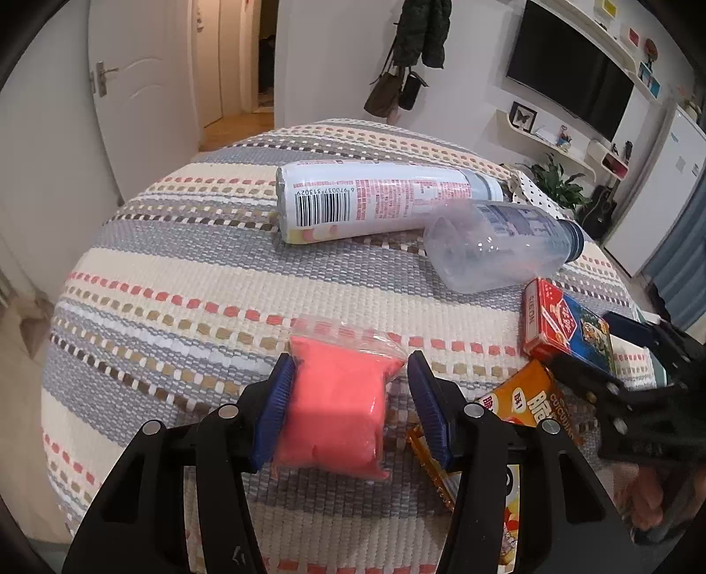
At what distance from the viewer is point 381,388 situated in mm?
105

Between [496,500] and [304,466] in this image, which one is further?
[304,466]

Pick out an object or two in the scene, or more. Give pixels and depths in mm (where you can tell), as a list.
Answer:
- striped woven tablecloth (177, 274): 152 mm
- wall TV (574, 71)
- white door (141, 88)
- blue cap (573, 240): 175 mm
- clear plastic bag (340, 406)
- white labelled bottle (380, 199): 148 mm

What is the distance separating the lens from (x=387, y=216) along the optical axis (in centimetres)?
15.5

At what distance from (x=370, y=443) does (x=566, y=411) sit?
13.3 centimetres

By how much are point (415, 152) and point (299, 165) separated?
0.655ft

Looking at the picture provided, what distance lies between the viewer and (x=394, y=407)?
12.4cm

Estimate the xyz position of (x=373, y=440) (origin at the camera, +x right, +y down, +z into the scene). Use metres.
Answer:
(0.008, 0.055, 0.090)

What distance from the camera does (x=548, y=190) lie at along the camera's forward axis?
1338 millimetres

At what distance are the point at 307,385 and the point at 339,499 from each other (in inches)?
2.26

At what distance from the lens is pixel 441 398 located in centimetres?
8.2

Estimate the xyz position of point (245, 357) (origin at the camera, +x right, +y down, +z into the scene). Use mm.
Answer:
(-56, 34, 129)

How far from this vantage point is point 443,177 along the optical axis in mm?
167

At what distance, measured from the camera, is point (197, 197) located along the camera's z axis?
196 mm

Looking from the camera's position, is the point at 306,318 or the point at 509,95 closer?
the point at 306,318

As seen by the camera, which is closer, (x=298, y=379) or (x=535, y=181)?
(x=298, y=379)

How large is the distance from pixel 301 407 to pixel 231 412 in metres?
0.03

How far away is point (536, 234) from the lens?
151 millimetres
